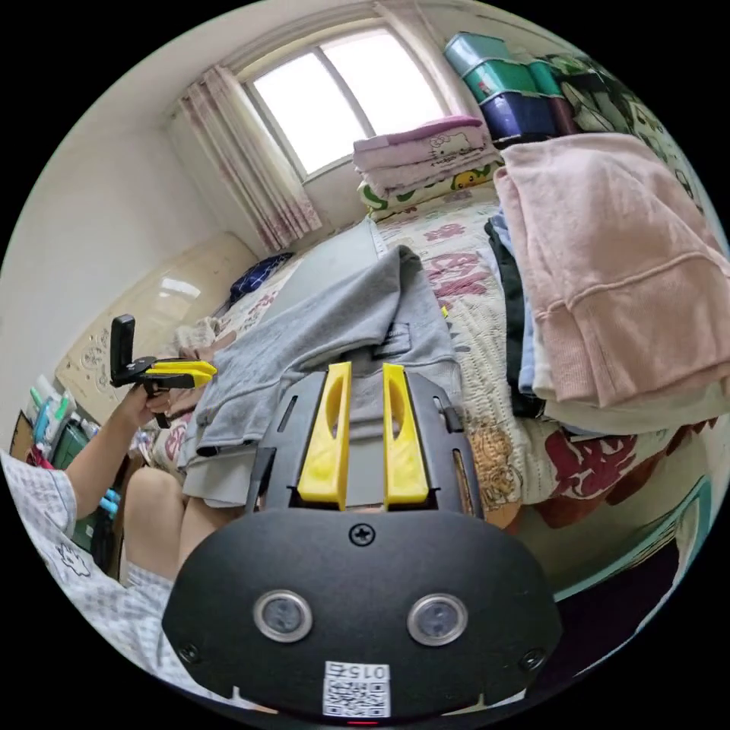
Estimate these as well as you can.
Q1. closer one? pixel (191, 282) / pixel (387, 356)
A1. Pixel (387, 356).

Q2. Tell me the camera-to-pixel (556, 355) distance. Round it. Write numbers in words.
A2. Fourteen centimetres.

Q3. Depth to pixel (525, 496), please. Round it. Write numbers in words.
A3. Sixteen centimetres.

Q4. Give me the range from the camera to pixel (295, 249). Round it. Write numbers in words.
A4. One hundred ninety-two centimetres.

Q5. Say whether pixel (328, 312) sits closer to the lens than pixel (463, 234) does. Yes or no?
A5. Yes.

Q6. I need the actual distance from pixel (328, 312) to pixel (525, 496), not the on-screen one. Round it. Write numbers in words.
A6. Thirty-seven centimetres.

